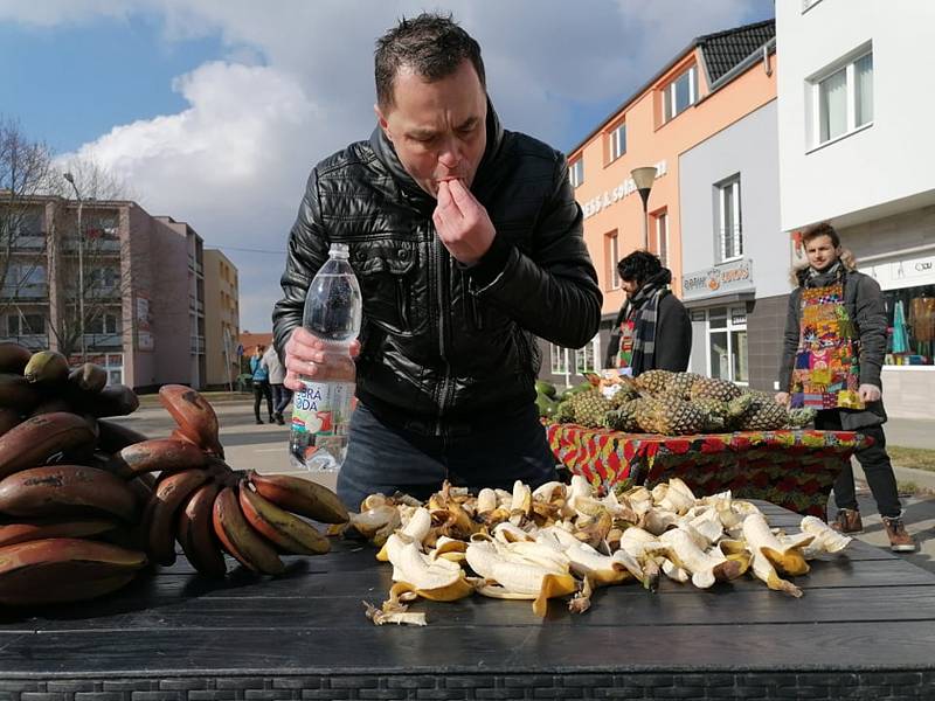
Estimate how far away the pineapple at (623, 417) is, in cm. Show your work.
Edges: (605, 419), (636, 420)
Real span ≈ 17.5 cm
Span in pixels = √((636 - 605)² + (420 - 419)²) = 31 px
Focal length ≈ 750 px
Distance from the camera = focal length × real span / span in pixels = 750 × 17.5 / 31 = 423.4 cm
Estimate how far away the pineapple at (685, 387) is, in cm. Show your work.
Edges: (668, 382), (703, 381)
Real span ≈ 20.5 cm
Span in pixels = √((703 - 668)² + (382 - 381)²) = 35 px
Distance from the camera = focal length × real span / span in pixels = 750 × 20.5 / 35 = 439.3 cm
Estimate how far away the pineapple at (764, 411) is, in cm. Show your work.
Edges: (743, 415), (788, 415)
Real span ≈ 23.9 cm
Span in pixels = 788 - 743 = 45 px
Distance from the camera = focal length × real span / span in pixels = 750 × 23.9 / 45 = 398.3 cm
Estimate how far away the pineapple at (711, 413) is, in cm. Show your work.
Edges: (692, 403), (724, 403)
Real span ≈ 17.1 cm
Span in pixels = 724 - 692 = 32 px
Distance from the camera = focal length × real span / span in pixels = 750 × 17.1 / 32 = 400.8 cm
